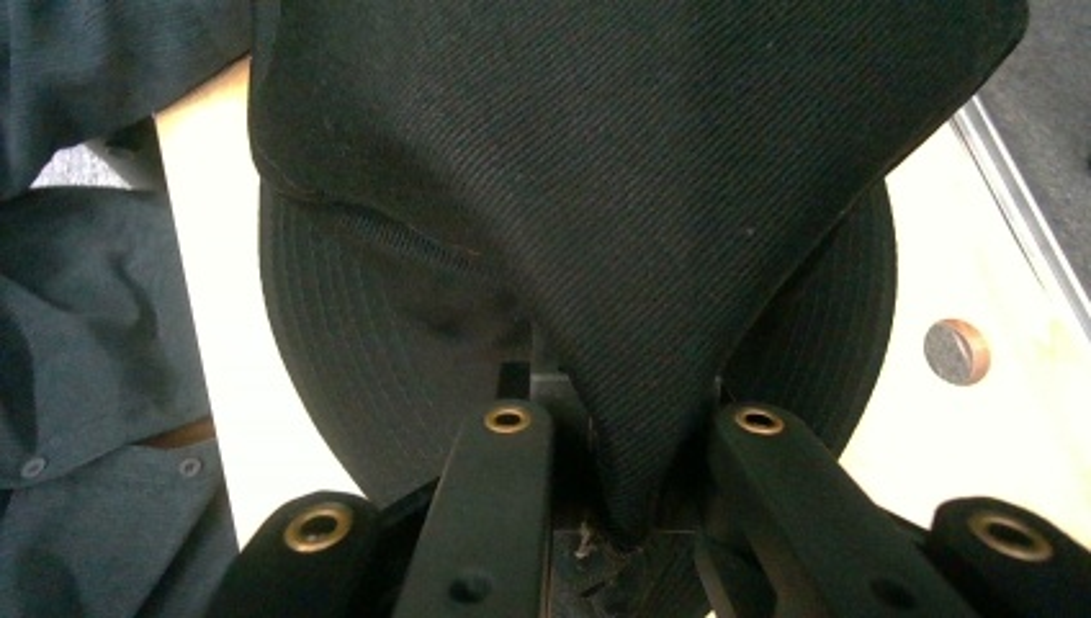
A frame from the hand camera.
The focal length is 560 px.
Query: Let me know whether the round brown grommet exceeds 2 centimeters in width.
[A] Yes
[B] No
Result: A
